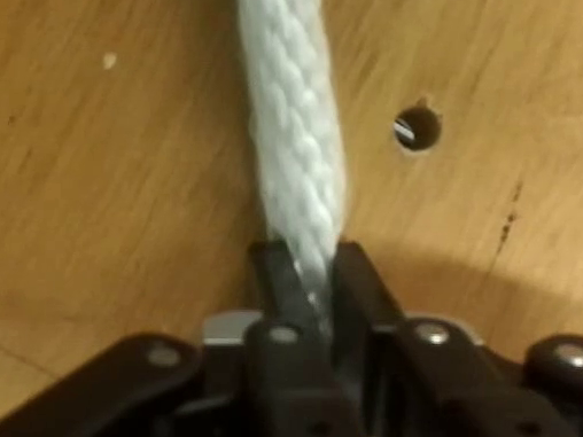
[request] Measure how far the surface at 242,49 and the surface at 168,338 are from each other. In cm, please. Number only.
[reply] 6.7
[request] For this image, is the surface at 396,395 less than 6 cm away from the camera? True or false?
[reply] false
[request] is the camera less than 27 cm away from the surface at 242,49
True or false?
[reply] true
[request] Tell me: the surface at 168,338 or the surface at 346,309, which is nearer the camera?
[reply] surface at 168,338
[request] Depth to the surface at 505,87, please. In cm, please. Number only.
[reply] 17.9
